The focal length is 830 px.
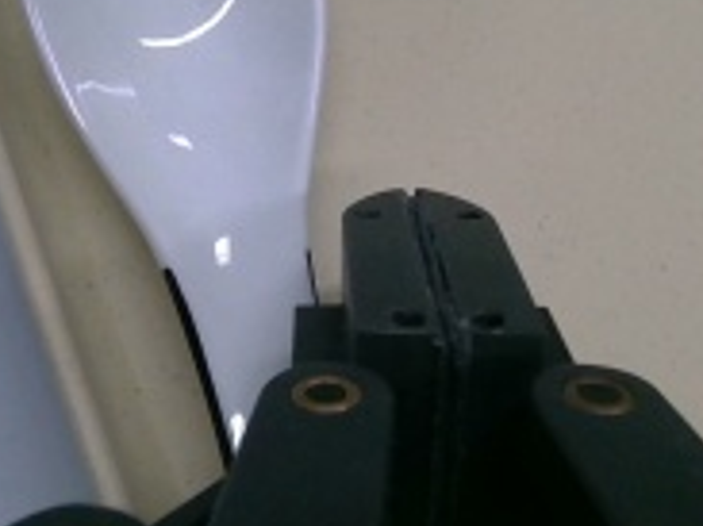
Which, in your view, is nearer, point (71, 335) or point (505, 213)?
point (71, 335)

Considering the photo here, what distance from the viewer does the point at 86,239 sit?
0.318ft

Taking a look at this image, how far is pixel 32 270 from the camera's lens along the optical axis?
0.094 meters

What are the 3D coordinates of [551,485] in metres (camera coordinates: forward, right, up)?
(0.069, 0.016, -0.018)

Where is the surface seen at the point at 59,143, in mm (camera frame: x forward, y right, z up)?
(99, -35, 14)

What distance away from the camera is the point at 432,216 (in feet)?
0.321

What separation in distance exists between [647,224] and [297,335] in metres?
0.073

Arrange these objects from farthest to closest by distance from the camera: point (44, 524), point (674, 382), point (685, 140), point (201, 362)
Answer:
point (685, 140)
point (674, 382)
point (201, 362)
point (44, 524)

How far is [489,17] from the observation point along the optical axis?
0.144 metres

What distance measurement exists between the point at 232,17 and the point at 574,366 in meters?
0.056

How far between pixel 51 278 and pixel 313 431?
45mm

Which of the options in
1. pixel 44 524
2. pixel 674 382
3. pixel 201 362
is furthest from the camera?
pixel 674 382

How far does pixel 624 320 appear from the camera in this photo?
0.126 meters

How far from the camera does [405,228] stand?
9.5 centimetres

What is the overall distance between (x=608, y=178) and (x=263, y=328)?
7.3 cm

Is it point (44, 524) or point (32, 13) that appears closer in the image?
point (44, 524)

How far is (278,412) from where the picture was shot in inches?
2.75

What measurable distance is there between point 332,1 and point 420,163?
0.106ft

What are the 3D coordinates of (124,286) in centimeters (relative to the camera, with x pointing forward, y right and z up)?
(9.3, -2.5, -0.3)

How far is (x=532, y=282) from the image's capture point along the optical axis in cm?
12.4

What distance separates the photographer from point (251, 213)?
9.2cm

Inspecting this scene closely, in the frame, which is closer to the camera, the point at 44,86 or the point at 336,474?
the point at 336,474

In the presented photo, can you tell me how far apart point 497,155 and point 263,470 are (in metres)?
0.082
